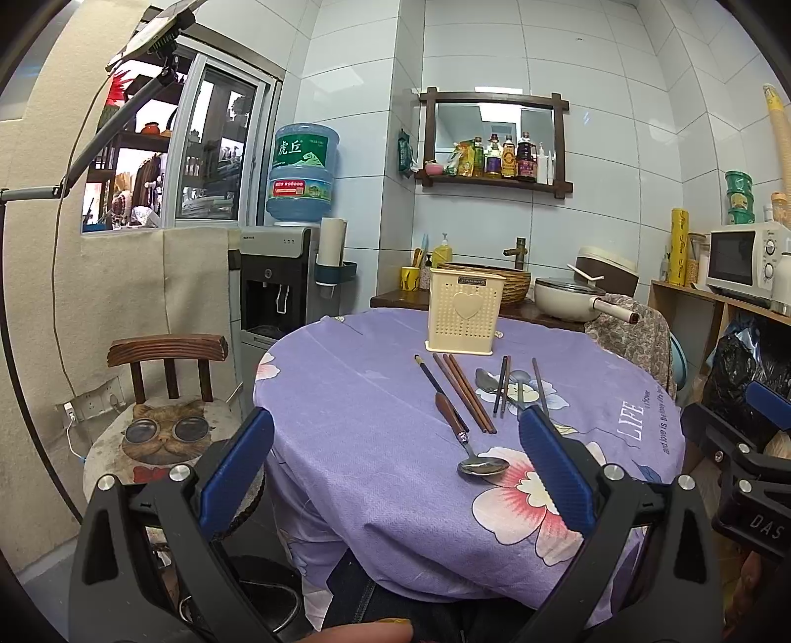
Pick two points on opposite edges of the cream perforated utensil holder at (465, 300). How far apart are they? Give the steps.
Real size ~ 13.3 cm
Edges: (429, 309), (498, 314)
Size in the image = sqrt((498 - 429)**2 + (314 - 309)**2) = 69 px
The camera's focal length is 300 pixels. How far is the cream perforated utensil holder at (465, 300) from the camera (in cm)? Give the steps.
Distance from the camera = focal length * real size / size in the image = 300 * 13.3 / 69 = 57.8 cm
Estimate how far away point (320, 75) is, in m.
1.080
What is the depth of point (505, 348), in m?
0.612
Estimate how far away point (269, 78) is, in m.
0.946
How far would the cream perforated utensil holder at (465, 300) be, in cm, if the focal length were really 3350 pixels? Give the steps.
Distance from the camera = focal length * real size / size in the image = 3350 * 13.3 / 69 = 645.7 cm
